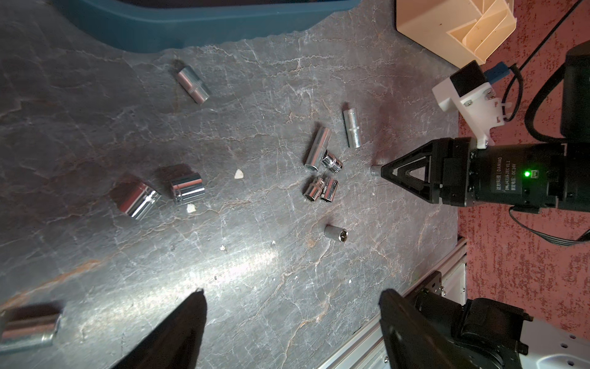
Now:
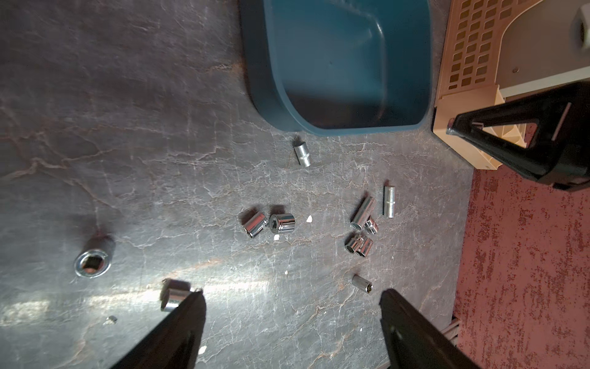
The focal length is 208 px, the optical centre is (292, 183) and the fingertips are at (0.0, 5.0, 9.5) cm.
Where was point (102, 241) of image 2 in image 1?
out of view
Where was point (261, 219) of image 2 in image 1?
[143, 190]
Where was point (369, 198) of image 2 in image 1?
[322, 129]
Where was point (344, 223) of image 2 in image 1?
[296, 168]
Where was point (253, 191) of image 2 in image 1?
[126, 155]
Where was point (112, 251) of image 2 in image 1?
out of view
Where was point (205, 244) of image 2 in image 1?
[63, 246]
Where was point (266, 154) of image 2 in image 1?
[129, 97]
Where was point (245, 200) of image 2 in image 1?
[115, 171]
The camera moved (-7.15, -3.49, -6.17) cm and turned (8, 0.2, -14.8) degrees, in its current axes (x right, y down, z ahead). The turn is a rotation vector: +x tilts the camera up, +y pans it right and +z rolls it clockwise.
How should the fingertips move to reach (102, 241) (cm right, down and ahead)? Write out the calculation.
Same point in image 1: out of view, so can't triangulate
Estimated depth ≈ 14.4 cm
Right of the camera ≈ -13.2 cm
Down from the camera ≈ 3.8 cm
Offset = (right, down, depth) − fingertips = (-13.2, 3.8, 14.4) − (0.0, 5.0, 9.5) = (-13.2, -1.2, 4.9) cm
Between the fingers? no
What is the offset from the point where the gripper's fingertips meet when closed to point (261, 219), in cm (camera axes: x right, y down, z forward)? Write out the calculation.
Same point in image 1: (143, 190)
Lens distortion: small
With the camera's turn undone = (143, 190) rotated by (-8, -0.2, 14.8) degrees = (141, 180)
Disparity in x = 141 − 261 = -120 px
Pixels from centre = 141 − 292 = -151 px
Depth = (focal length × move right − pixels from centre × move ahead) ÷ disparity = (208 × (-7.15) − (-151) × (-6.17)) ÷ (-120) = (-1487.2 − 931.67) ÷ (-120) = -2418.87 ÷ (-120) = 20.2 cm
Right of the camera ≈ -3.0 cm
Down from the camera ≈ 3.3 cm
Offset = (right, down, depth) − fingertips = (-3.0, 3.3, 20.2) − (0.0, 5.0, 9.5) = (-3.0, -1.7, 10.7) cm
Between the fingers? no
